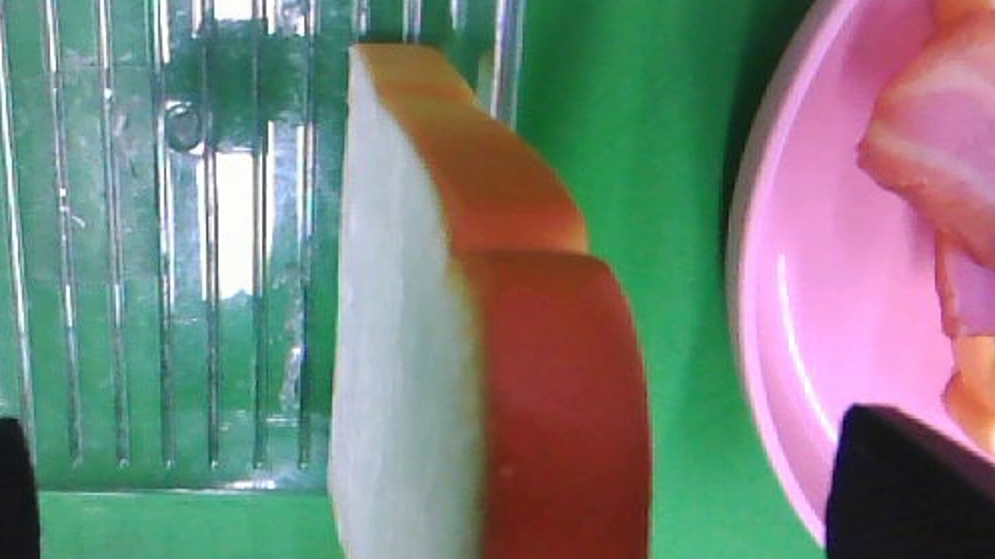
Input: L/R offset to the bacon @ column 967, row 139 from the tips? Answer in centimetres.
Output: right by 10.8 cm
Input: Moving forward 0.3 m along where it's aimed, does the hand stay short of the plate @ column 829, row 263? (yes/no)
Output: no
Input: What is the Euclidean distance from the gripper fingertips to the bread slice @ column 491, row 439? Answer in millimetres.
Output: roughly 24 mm
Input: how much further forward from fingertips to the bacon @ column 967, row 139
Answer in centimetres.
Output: roughly 8.9 cm
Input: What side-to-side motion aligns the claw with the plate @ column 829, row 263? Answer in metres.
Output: right by 0.093 m
